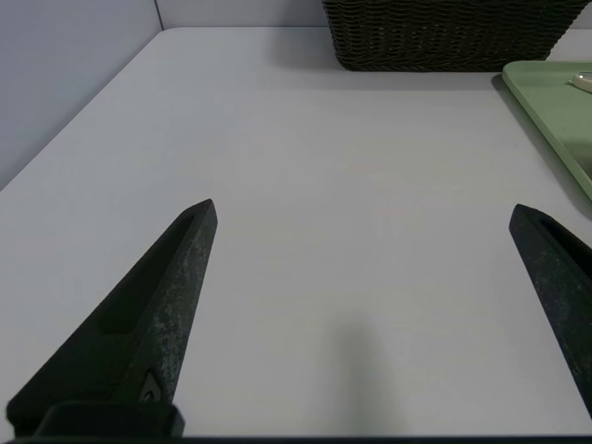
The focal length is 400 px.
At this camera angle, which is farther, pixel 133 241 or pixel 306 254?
pixel 133 241

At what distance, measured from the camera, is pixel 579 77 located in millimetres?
388

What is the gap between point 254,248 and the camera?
251mm

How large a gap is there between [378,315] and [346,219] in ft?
0.253

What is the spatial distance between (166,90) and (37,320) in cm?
28.5

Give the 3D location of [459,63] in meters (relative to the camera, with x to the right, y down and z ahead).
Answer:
(0.182, -0.176, 0.425)

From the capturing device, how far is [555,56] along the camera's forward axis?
464mm

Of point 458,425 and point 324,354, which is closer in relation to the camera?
point 458,425

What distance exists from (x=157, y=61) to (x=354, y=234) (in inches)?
14.99

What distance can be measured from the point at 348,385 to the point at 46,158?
30.9 centimetres

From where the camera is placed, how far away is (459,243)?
0.240 meters

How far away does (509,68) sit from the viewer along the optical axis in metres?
0.407

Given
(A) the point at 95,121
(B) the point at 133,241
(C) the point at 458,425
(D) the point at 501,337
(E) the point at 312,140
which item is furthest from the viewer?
(A) the point at 95,121

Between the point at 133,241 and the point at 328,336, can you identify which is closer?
the point at 328,336

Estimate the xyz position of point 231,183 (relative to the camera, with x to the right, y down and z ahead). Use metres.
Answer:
(-0.047, -0.029, 0.303)

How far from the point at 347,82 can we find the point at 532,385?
347 mm

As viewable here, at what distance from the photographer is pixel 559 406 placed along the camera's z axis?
16.3cm

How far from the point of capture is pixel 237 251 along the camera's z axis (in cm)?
25.0

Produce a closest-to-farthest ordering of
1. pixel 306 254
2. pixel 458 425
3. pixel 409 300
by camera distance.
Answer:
pixel 458 425
pixel 409 300
pixel 306 254

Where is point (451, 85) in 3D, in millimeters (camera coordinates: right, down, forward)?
(166, -146, 410)

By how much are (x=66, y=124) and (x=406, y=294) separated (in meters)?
0.348

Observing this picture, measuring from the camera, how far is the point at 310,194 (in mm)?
288

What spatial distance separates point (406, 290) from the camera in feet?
0.715
